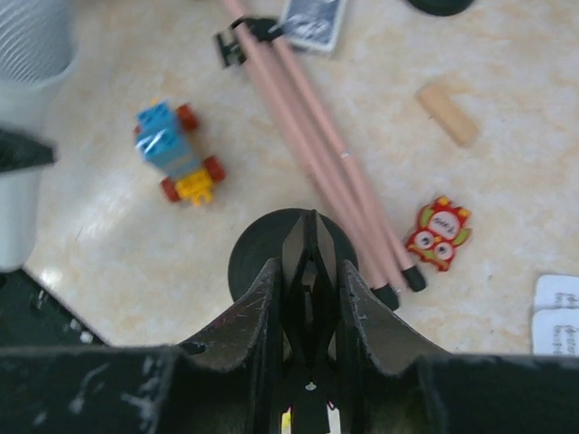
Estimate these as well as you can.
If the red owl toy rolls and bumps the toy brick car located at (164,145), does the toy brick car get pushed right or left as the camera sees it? Left.
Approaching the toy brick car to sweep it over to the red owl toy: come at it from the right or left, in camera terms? Left.
